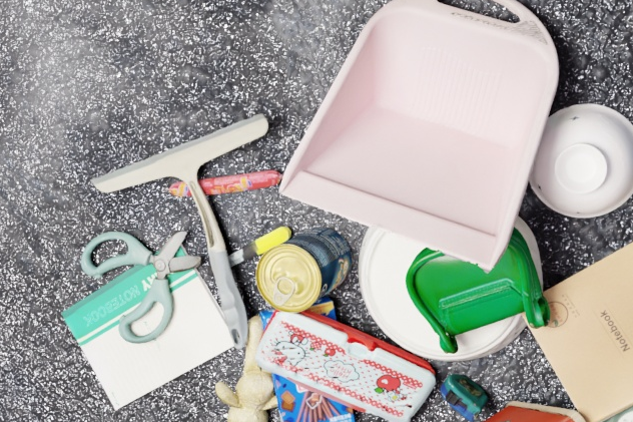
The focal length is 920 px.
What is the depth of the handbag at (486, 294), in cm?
94.1
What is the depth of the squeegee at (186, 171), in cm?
107.6
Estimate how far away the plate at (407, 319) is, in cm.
100.9
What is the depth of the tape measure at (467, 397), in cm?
102.5
